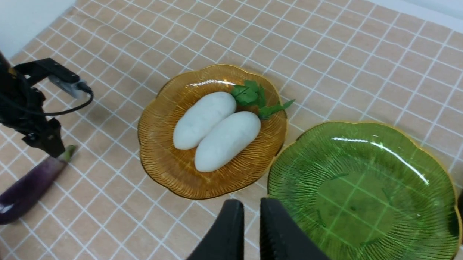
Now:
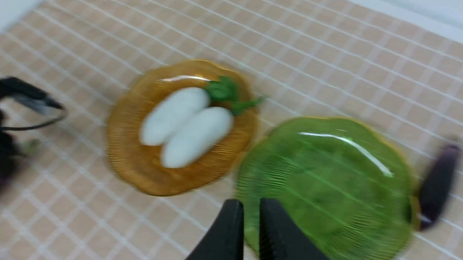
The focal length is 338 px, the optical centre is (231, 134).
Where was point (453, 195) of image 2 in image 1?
out of view
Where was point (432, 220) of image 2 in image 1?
out of view
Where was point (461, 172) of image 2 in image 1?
out of view
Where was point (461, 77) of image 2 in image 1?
out of view
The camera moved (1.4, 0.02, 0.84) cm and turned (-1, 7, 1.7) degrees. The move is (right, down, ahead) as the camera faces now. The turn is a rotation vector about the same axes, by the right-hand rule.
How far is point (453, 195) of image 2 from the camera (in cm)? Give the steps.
In image 1: out of view, so can't triangulate
Depth ≈ 43.6 cm
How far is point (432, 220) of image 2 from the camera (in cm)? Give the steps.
In image 1: out of view, so can't triangulate
Depth ≈ 39.9 cm
